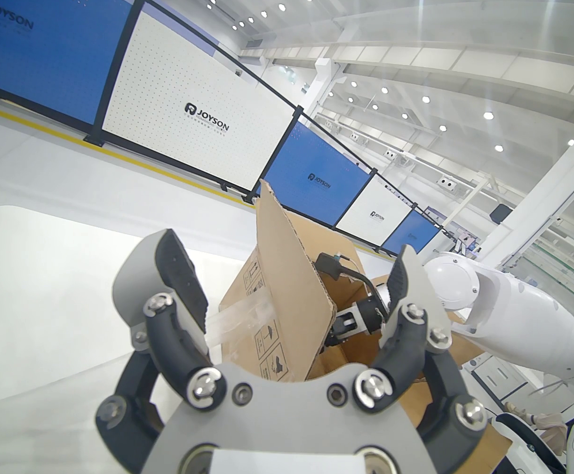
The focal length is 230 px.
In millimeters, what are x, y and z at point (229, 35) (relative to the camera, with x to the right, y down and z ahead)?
(-2251, -7846, 8353)

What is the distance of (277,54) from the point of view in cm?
872.1

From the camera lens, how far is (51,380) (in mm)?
233

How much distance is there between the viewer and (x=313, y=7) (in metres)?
7.824

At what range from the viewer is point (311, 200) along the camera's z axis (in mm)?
3013

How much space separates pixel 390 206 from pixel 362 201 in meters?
0.628

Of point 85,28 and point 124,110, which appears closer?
point 85,28

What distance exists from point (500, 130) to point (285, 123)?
861.0 centimetres

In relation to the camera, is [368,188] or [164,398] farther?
[368,188]

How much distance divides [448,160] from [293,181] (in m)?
8.551

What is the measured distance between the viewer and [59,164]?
1371 millimetres

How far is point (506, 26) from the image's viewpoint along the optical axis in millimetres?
4674

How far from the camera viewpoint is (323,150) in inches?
103.25

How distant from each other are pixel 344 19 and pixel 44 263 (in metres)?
11.133

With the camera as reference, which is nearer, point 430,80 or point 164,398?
point 164,398

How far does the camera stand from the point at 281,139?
7.758 feet

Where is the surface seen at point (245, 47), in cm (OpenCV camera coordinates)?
(-170.2, -761.6, 872.7)
